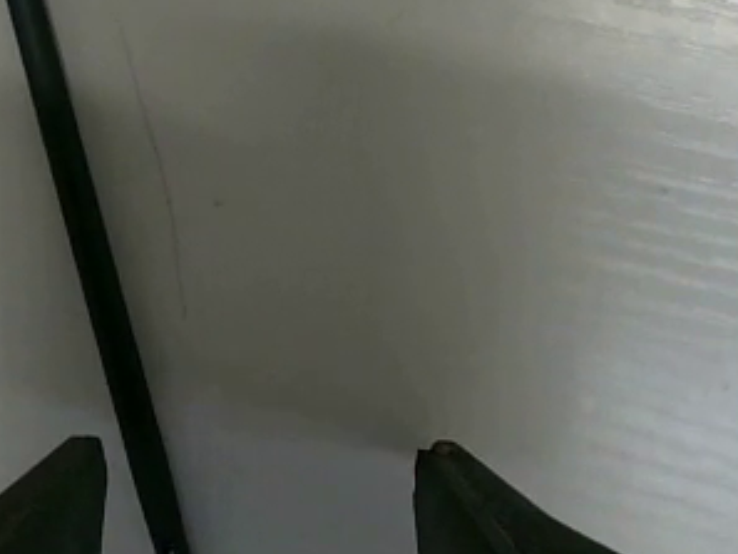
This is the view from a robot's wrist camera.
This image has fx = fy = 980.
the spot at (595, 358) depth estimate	147 mm
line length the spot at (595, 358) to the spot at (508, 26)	50 mm
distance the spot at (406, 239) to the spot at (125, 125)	44 mm
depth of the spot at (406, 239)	143 mm
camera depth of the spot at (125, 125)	140 mm
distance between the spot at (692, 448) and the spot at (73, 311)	97 mm
